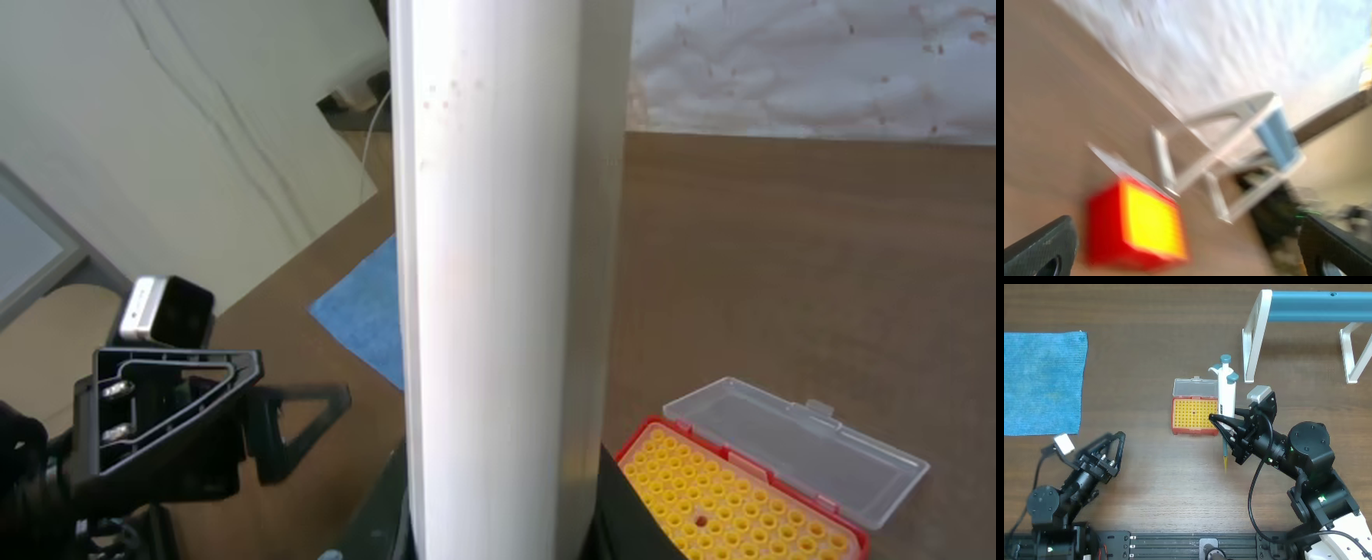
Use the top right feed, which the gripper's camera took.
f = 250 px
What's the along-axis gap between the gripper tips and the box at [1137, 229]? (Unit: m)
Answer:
roughly 0.122 metres
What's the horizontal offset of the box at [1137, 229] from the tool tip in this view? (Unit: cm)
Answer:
left 5.7 centimetres
